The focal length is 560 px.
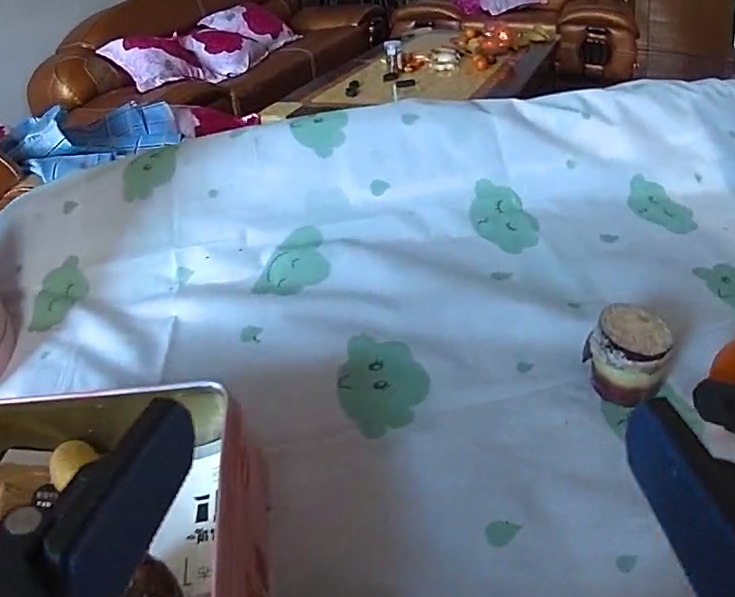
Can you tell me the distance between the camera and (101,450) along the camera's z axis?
0.241 m

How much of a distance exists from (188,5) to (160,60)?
2.663ft

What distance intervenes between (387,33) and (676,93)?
3.262 metres

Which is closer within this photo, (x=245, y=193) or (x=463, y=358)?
(x=463, y=358)

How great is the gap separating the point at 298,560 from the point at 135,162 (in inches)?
12.42

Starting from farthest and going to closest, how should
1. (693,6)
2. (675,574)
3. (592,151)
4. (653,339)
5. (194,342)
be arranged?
(693,6)
(592,151)
(194,342)
(653,339)
(675,574)

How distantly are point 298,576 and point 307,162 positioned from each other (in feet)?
0.911

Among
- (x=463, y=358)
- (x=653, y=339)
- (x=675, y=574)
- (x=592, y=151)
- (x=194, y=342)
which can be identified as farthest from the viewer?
(x=592, y=151)

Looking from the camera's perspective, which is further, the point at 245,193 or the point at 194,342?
the point at 245,193

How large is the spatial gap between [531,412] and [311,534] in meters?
0.109

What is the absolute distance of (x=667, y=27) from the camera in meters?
3.348

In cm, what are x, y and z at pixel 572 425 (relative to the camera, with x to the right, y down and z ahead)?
(8.9, 5.7, 22.7)

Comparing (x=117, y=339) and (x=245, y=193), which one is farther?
(x=245, y=193)

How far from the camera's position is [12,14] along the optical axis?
6.367 ft

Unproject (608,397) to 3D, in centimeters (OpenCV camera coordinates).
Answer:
(10.9, 4.7, 23.3)

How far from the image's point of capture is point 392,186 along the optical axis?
1.246 ft

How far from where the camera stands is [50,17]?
84.52 inches

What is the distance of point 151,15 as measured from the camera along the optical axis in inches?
96.30

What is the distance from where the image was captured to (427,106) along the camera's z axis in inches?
15.39

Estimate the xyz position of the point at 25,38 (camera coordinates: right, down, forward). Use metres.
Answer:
(-1.672, -1.187, 2.055)

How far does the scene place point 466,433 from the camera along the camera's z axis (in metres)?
0.234

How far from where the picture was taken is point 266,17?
2.810m

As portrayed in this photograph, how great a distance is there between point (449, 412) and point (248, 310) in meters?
0.140
